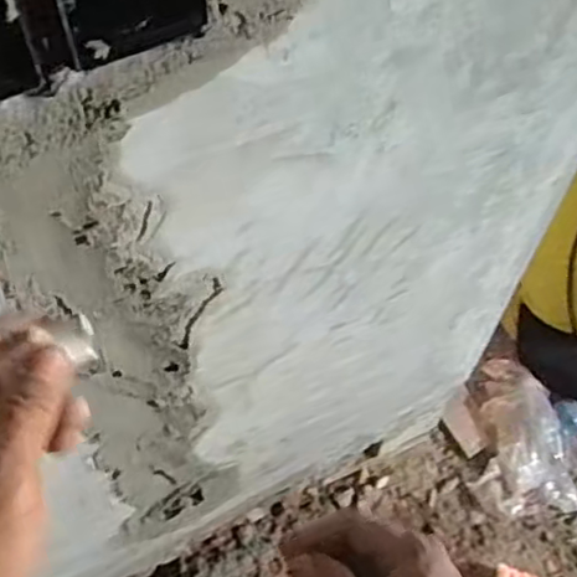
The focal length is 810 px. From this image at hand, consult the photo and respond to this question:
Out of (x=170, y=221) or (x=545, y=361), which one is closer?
(x=170, y=221)

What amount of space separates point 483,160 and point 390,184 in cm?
10.2

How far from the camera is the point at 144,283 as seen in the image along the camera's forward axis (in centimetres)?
58.2

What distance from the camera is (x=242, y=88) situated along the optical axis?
0.451 meters

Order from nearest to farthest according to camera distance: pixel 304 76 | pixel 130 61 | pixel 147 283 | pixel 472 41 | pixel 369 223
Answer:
pixel 130 61, pixel 304 76, pixel 472 41, pixel 147 283, pixel 369 223

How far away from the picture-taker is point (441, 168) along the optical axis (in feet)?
2.170

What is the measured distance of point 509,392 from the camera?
5.035 feet

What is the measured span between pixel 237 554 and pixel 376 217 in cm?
87.6

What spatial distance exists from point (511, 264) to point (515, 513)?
2.229 ft

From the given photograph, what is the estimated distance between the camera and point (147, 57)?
0.399m

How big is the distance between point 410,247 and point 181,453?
34.8 centimetres

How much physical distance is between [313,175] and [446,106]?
0.365ft

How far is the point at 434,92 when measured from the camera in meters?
0.554

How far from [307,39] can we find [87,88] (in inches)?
4.95

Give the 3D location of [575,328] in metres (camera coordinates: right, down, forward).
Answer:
(0.462, 0.063, 1.292)

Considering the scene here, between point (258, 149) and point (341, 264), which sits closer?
point (258, 149)

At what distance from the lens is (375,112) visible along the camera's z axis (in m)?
0.541

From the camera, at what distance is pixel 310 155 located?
0.543m

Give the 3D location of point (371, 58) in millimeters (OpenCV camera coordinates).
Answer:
(52, -142, 492)

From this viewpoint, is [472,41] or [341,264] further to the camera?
[341,264]

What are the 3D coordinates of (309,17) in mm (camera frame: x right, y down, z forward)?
(12, -147, 433)

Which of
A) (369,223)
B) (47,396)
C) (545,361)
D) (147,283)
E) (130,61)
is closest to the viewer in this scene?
(47,396)

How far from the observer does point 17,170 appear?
421 mm
